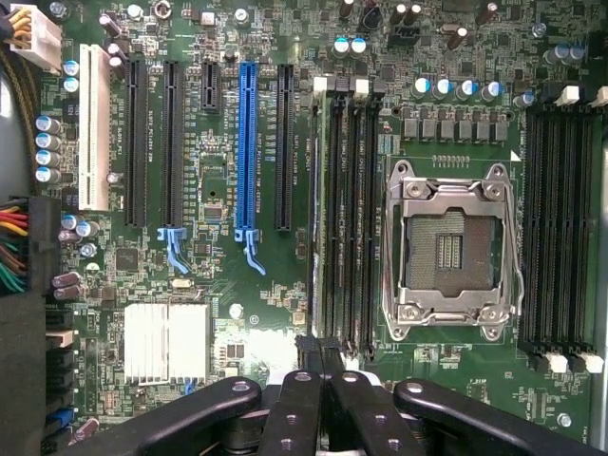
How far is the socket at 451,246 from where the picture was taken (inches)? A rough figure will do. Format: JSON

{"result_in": 8}

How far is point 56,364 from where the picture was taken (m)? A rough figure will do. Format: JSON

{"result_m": 0.20}

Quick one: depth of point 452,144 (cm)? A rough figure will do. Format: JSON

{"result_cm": 21}

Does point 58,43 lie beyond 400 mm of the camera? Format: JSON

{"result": false}

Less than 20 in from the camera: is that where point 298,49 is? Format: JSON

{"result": true}

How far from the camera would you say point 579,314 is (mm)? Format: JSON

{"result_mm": 216}

